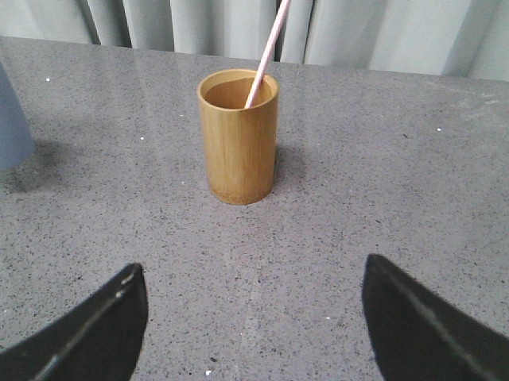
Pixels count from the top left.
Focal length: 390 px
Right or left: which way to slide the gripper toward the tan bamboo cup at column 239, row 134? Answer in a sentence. The tan bamboo cup at column 239, row 134 is positioned to the gripper's left.
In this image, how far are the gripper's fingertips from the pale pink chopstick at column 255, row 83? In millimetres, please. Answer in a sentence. The straight-line distance between the gripper tips and the pale pink chopstick at column 255, row 83 is 315 millimetres.
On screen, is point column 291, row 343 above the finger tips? No.
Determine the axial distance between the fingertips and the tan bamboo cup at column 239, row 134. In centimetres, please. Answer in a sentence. The axial distance from the jaws to the tan bamboo cup at column 239, row 134 is 27 centimetres.
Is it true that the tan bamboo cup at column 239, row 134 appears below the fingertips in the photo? No.
